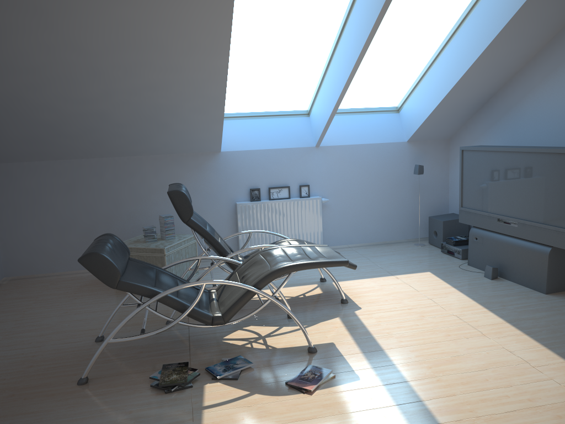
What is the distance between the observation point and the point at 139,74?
15.7ft

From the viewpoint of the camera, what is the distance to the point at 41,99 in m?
4.97

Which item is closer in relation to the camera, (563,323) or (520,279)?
(563,323)

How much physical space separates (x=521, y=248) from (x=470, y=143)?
2.07 metres

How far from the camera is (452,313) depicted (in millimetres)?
4507

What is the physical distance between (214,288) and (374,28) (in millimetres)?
2883

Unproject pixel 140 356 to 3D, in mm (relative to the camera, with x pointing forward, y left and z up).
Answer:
(3932, 1137, -1159)

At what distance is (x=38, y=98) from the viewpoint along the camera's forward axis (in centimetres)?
495

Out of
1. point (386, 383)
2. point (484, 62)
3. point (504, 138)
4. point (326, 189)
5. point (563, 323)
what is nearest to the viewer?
point (386, 383)

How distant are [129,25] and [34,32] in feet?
2.57

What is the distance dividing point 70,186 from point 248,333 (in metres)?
3.46

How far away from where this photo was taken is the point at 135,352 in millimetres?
4008

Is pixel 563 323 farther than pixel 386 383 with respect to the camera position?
Yes

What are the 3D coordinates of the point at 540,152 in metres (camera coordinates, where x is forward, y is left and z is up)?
(4.84, -2.56, 0.59)

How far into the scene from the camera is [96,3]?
152 inches

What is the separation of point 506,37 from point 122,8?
3769 mm

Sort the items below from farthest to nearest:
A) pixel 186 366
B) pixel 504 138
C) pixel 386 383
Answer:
1. pixel 504 138
2. pixel 186 366
3. pixel 386 383

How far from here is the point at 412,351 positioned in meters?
3.80

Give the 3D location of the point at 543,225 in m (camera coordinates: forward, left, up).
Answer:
(4.89, -2.61, -0.14)

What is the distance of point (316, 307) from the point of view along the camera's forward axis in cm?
484

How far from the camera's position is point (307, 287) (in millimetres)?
5472

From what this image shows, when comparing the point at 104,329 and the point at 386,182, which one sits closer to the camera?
the point at 104,329

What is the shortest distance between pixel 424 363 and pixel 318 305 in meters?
1.49
